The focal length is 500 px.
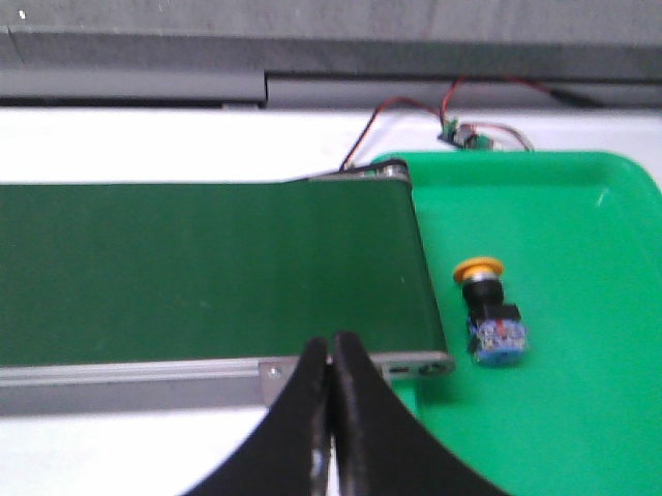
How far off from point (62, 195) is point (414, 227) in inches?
9.49

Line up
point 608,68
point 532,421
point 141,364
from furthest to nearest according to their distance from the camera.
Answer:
point 608,68 → point 532,421 → point 141,364

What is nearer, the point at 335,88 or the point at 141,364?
the point at 141,364

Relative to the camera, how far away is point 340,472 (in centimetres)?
8.8

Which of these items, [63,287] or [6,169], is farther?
[6,169]

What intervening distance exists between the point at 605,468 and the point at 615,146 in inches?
12.38

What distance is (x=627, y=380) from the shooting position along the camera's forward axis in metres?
0.35

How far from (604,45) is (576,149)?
95 mm

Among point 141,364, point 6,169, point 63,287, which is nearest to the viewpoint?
point 141,364

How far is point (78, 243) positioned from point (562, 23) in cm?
46.2

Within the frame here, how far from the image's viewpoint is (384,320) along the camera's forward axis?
301 mm

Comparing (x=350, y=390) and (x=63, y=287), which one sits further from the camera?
(x=63, y=287)

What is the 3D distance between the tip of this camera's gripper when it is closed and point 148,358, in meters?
0.20

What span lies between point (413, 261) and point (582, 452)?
0.512 feet

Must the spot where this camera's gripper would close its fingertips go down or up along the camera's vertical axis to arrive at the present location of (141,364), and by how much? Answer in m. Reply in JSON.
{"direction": "down", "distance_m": 0.038}

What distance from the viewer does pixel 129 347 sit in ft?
0.93

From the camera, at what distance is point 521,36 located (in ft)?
1.53

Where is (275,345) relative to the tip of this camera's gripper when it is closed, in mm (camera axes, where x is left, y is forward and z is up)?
(35, 171, -30)

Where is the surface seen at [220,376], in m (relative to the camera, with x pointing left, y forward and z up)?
(0.064, 0.284, -0.078)

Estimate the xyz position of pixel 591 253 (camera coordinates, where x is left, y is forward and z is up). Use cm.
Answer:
(-20.8, 41.5, -1.3)

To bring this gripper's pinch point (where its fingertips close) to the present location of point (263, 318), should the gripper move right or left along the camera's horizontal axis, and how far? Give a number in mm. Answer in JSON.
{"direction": "left", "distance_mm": 43}

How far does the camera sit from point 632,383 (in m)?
0.34

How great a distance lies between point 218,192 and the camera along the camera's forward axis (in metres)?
0.36

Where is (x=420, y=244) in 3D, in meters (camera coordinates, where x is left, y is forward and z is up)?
(-0.058, 0.341, -0.005)

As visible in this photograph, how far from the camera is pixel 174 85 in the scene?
493mm

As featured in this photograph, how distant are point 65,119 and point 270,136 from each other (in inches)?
7.80

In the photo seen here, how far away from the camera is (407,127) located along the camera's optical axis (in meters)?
0.51
